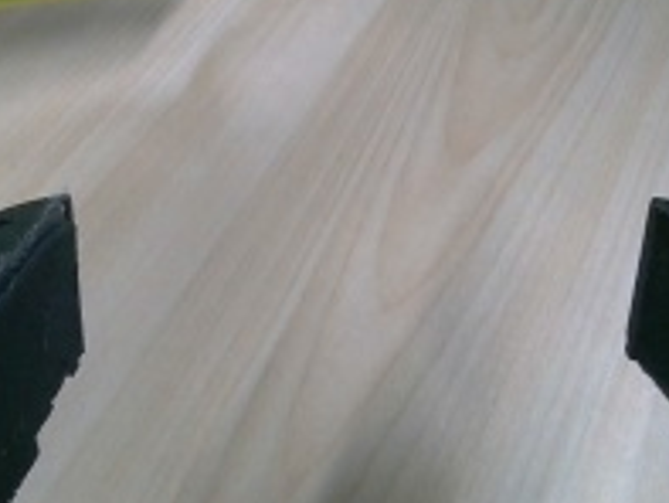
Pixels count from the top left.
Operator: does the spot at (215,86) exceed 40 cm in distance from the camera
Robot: No
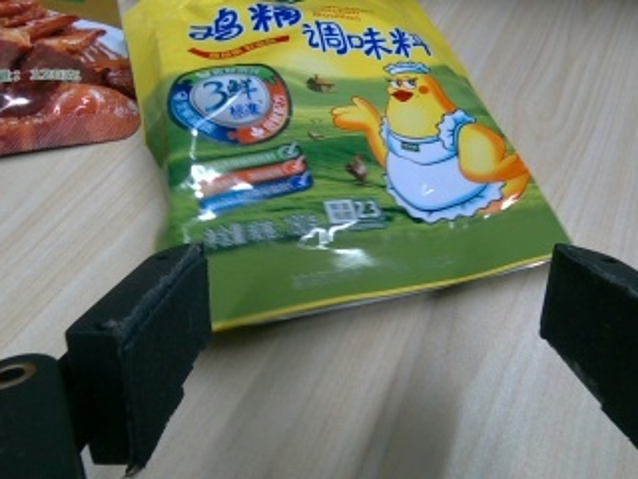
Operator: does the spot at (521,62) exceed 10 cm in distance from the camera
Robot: Yes
